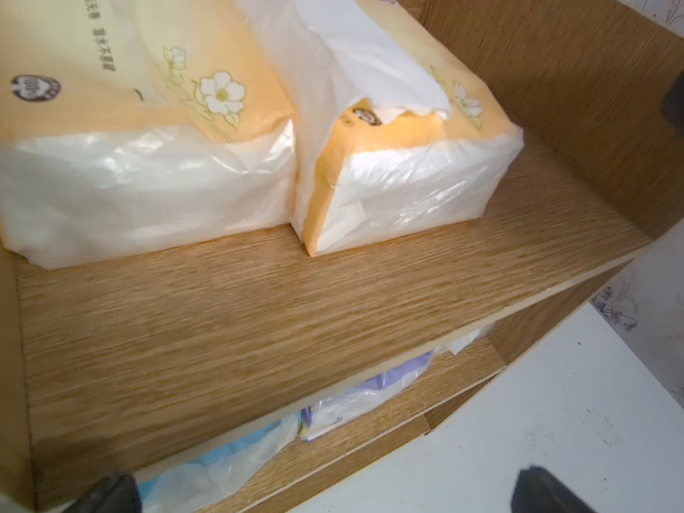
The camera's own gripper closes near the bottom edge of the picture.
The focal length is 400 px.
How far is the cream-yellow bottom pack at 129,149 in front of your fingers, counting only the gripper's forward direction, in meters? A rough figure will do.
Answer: 0.05
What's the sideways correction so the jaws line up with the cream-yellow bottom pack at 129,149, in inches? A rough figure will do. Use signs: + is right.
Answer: -2
